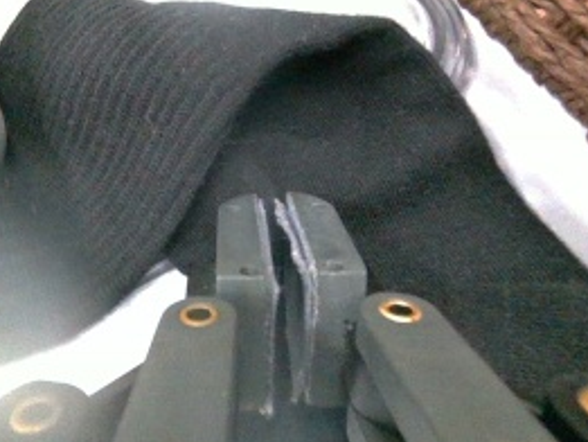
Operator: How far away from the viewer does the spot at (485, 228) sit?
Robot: 9.8 centimeters
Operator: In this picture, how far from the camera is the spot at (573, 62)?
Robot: 11.7 centimeters
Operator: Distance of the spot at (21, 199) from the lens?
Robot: 8.9 centimeters
